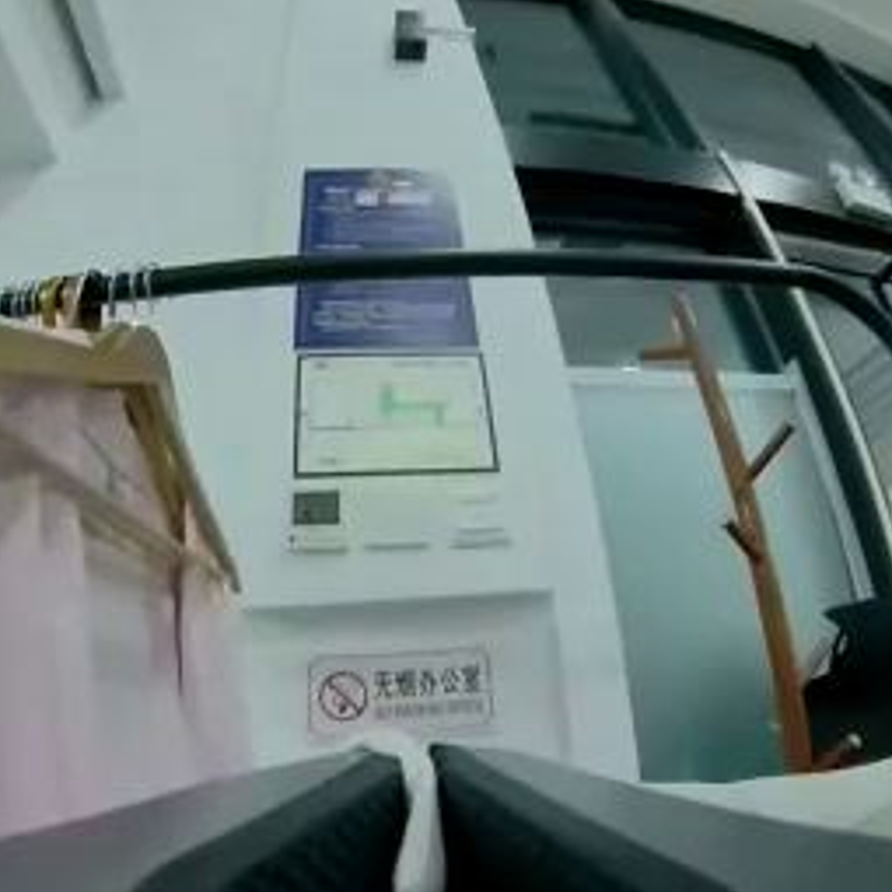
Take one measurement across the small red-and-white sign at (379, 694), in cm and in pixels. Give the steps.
Physical span ≈ 25.8 cm
Opposite edges: (305, 696), (494, 692)
Apparent span = √((494 - 305)² + (696 - 692)²) = 189 px
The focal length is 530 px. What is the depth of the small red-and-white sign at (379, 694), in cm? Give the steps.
Depth = focal length · physical span / apparent span = 530 · 25.8 / 189 = 72.3 cm
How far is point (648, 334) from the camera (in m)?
1.433
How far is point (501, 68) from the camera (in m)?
2.016
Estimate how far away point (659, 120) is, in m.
1.818
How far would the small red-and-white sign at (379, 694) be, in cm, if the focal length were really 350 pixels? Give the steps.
Depth = focal length · physical span / apparent span = 350 · 25.8 / 189 = 47.8 cm
